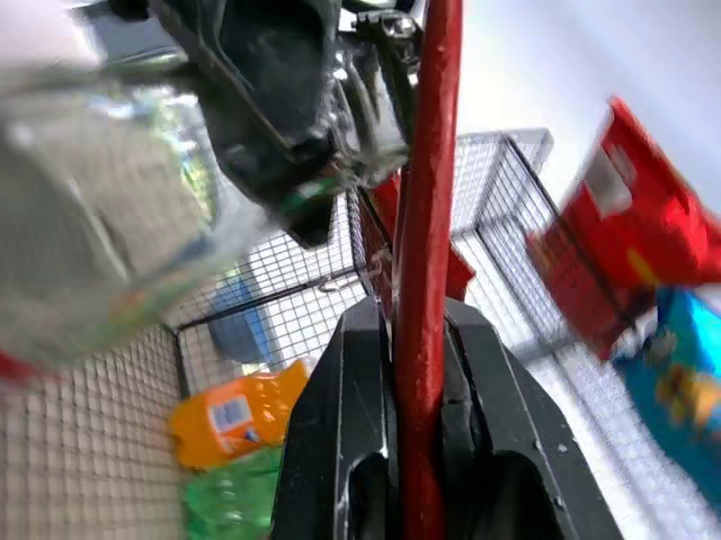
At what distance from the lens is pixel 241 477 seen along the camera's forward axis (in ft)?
1.088

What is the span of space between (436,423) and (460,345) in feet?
0.047

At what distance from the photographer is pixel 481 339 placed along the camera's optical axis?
7.1 cm

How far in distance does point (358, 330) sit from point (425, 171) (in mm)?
29

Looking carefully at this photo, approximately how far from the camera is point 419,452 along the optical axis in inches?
2.37

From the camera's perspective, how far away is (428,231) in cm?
6.3

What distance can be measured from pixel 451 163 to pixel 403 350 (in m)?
0.028

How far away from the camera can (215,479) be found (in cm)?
33.5

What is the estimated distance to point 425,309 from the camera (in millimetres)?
62

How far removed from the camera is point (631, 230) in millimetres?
380

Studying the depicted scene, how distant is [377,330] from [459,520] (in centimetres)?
3.0

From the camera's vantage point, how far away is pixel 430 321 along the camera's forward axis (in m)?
0.062

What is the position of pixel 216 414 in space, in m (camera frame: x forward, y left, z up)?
(0.360, 0.112, -0.120)

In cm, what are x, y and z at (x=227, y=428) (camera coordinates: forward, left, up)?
(35.3, 10.2, -12.8)

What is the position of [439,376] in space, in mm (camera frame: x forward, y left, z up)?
(62, -12, -15)

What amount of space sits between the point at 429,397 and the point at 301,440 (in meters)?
0.018

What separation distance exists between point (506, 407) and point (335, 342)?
1.11 inches

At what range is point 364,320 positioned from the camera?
78mm
